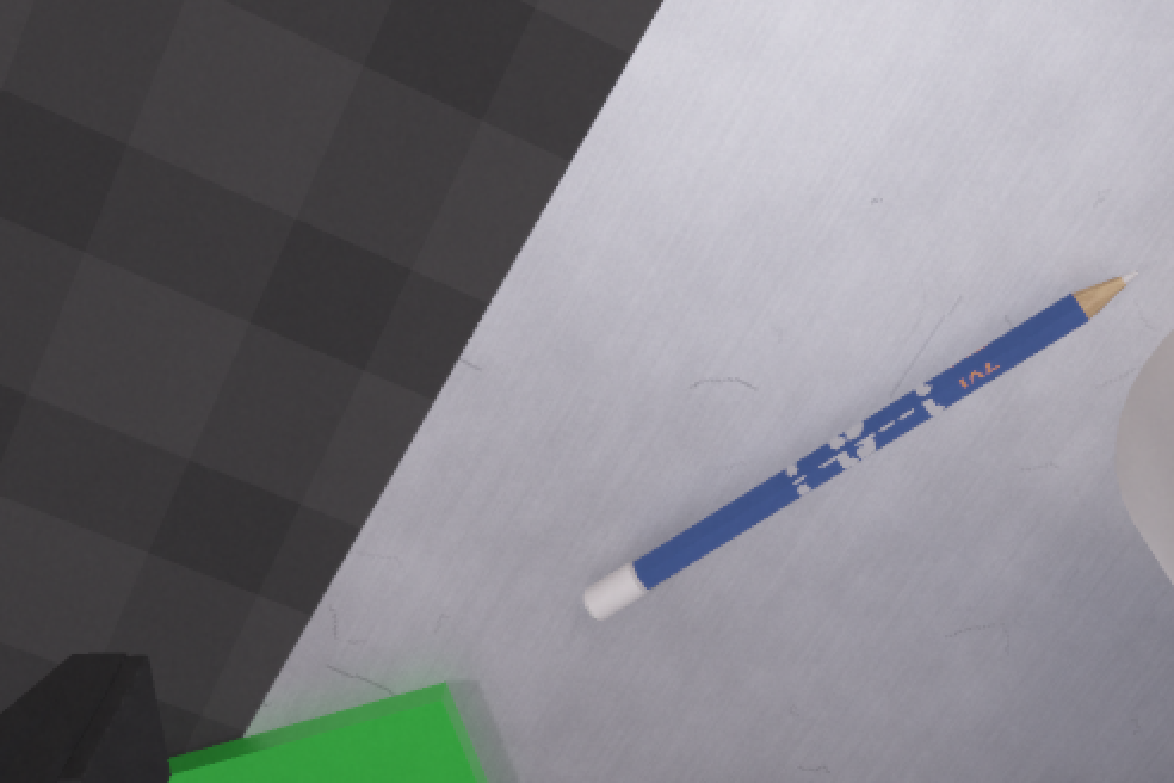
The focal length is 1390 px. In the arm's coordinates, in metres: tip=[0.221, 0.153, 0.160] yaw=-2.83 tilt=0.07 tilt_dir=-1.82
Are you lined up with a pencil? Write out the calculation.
Pencil: pixel (850, 447)
Where the gripper would land: (664, 178)
Error right in the image ~ 0.037 m
Error up in the image ~ -0.056 m
Image right, in the arm's axes = (cos(yaw), sin(yaw)) = (cos(-2.83), sin(-2.83)) = (-0.952, -0.307)
Image up, in the arm's axes = (-sin(yaw), cos(yaw)) = (0.307, -0.952)
Move = error right * image right + error up * image up = 0.037 * (-0.952, -0.307) + (-0.056) * (0.307, -0.952) = (-0.052, 0.042) m
Target = tip + move = (0.221, 0.153) + (-0.052, 0.042) = (0.169, 0.195) m
Distance to move = sqrt((-0.052)**2 + 0.042**2) = 0.067 m
Lined up (within 0.02 m)? 0.067 >= 0.02, so no
